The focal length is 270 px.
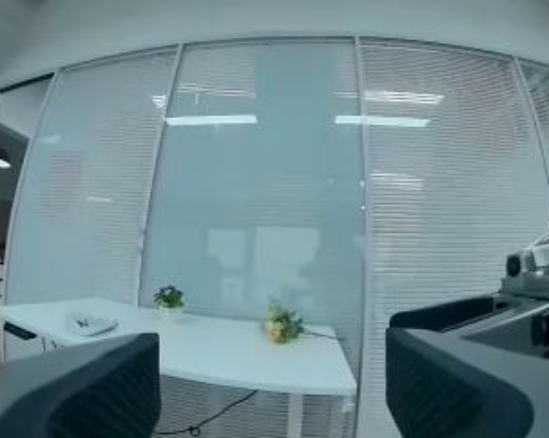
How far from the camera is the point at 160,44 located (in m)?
1.553

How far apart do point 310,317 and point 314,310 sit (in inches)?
1.44

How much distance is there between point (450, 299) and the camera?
1122 millimetres

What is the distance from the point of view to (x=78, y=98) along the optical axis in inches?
63.43

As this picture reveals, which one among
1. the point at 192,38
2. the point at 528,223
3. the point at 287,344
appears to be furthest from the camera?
the point at 192,38

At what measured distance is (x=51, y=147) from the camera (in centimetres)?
156.1

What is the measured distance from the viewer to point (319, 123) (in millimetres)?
1344

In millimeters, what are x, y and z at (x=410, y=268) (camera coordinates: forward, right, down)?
(1171, 623, 236)

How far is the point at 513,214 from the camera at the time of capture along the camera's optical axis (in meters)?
1.142

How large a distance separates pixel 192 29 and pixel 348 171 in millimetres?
1410

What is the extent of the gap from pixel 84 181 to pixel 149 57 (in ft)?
3.082

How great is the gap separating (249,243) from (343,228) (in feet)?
1.457

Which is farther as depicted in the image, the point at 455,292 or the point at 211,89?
the point at 211,89

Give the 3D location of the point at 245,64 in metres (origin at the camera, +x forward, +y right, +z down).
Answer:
(1.467, -0.177, -0.915)

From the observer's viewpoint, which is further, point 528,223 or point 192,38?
point 192,38

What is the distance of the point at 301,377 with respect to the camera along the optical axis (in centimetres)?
62.0

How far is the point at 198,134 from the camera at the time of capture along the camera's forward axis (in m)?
1.413

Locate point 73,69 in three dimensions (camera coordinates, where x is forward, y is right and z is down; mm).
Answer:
(1687, -1587, -1143)

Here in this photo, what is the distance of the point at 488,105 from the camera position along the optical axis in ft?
4.128

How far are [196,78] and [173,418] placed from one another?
6.130ft

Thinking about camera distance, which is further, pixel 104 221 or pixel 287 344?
pixel 104 221

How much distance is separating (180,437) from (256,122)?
1680 mm

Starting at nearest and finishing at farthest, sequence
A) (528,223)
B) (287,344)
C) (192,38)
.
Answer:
1. (287,344)
2. (528,223)
3. (192,38)
